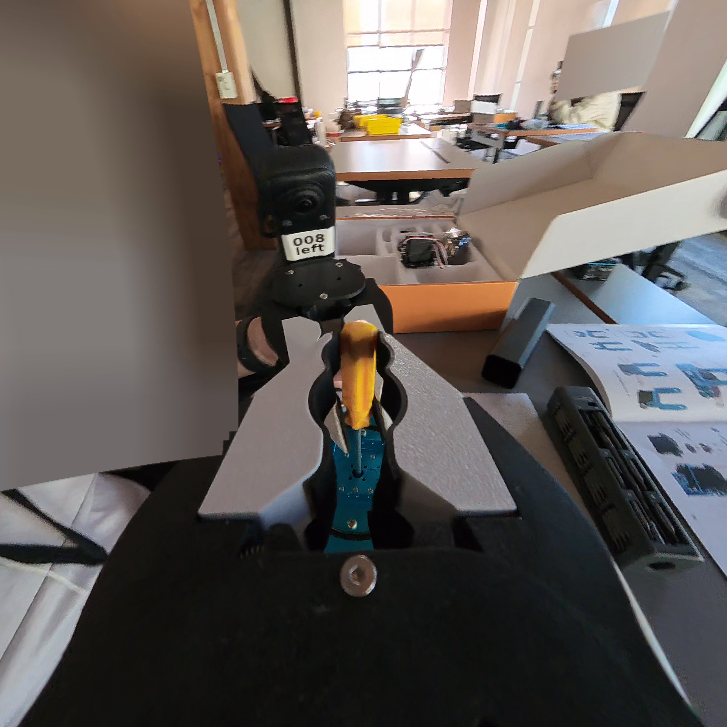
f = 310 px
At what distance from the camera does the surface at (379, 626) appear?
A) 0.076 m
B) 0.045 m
B
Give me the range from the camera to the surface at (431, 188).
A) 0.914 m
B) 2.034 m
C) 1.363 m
C
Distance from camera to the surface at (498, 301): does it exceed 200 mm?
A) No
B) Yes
B
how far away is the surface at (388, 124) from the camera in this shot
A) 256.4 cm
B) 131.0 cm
A
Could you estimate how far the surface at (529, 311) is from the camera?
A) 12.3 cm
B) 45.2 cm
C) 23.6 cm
B
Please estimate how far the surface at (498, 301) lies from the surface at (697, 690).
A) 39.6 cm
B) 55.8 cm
A
